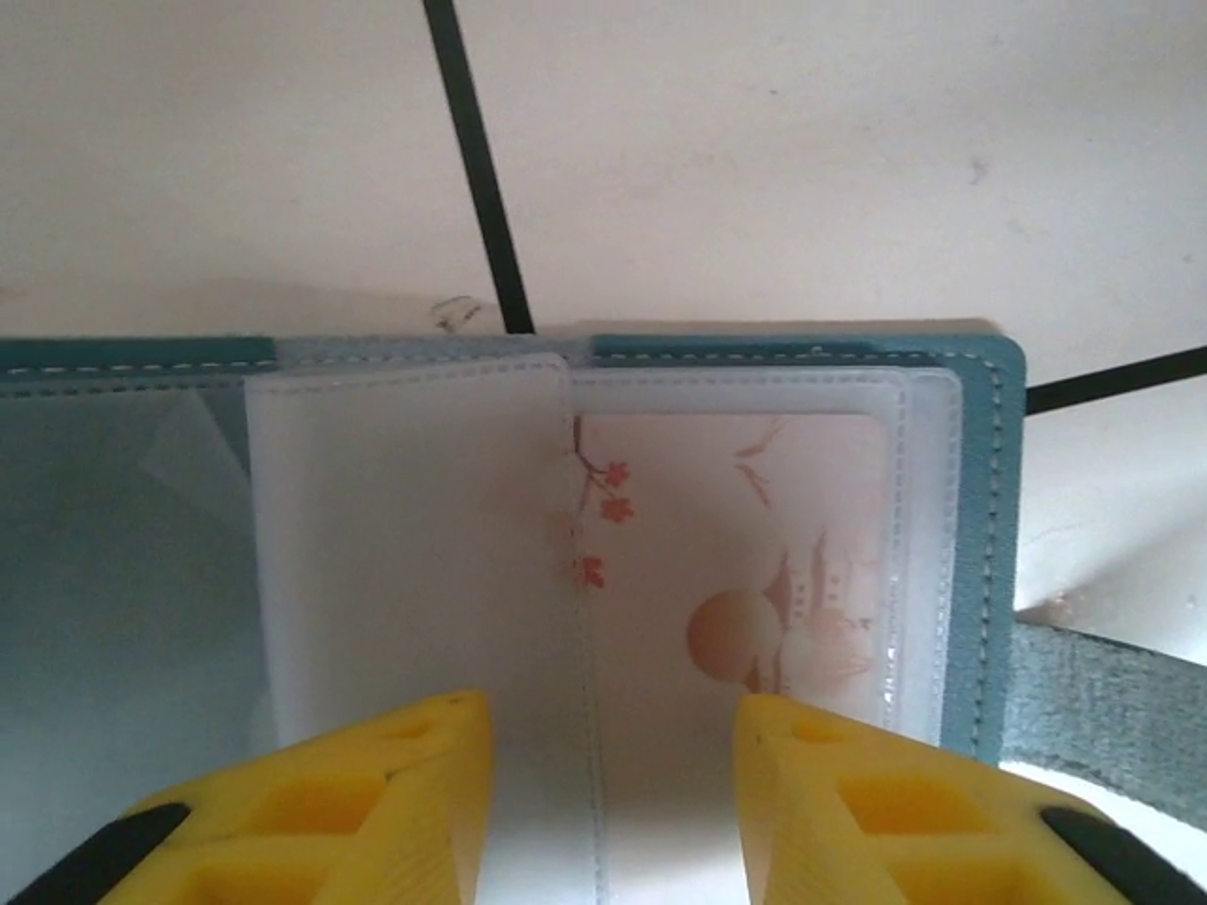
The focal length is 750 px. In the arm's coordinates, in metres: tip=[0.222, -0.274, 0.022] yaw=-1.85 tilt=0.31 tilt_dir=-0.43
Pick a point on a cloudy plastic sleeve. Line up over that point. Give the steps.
Cloudy plastic sleeve: at (406, 547)
Spot straight below the gripper: (608, 703)
Error right in the picture ≈ -0.025 m
Error up in the picture ≈ 0.023 m
Picture right, in the arm's axes = (cos(yaw), sin(yaw)) = (cos(-1.85), sin(-1.85)) = (-0.276, -0.961)
Picture up, in the arm's axes = (-sin(yaw), cos(yaw)) = (0.961, -0.276)
Move = error right × picture right + error up × picture up = -0.025 × (-0.276, -0.961) + 0.023 × (0.961, -0.276) = (0.029, 0.018) m
Goal = tip + move = (0.222, -0.274) + (0.029, 0.018) = (0.251, -0.256) m
Length of the move = √(0.029² + 0.018²) = 0.034 m
Lined up before the move (within 0.02 m)? 0.034 ≥ 0.02, so no
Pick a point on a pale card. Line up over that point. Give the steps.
Pale card: at (755, 585)
Spot straight below the gripper: (608, 703)
Error right in the picture ≈ 0.020 m
Error up in the picture ≈ 0.016 m
Picture right, in the arm's axes = (cos(yaw), sin(yaw)) = (cos(-1.85), sin(-1.85)) = (-0.276, -0.961)
Picture up, in the arm's axes = (-sin(yaw), cos(yaw)) = (0.961, -0.276)
Move = error right × picture right + error up × picture up = 0.020 × (-0.276, -0.961) + 0.016 × (0.961, -0.276) = (0.010, -0.024) m
Goal = tip + move = (0.222, -0.274) + (0.010, -0.024) = (0.232, -0.298) m
Length of the move = √(0.010² + (-0.024)²) = 0.026 m
Lined up before the move (within 0.02 m)? 0.026 ≥ 0.02, so no
